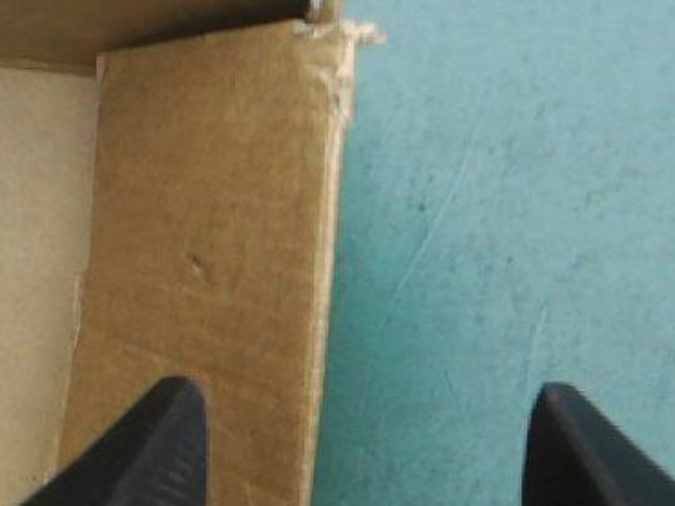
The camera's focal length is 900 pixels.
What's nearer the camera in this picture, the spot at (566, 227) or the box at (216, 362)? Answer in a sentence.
Of the spot at (566, 227) and the box at (216, 362), the camera is closer to the box at (216, 362).
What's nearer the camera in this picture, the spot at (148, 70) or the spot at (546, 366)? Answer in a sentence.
Of the spot at (148, 70) and the spot at (546, 366), the camera is closer to the spot at (148, 70).
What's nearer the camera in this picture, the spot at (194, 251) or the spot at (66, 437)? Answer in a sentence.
Of the spot at (194, 251) and the spot at (66, 437), the camera is closer to the spot at (194, 251).
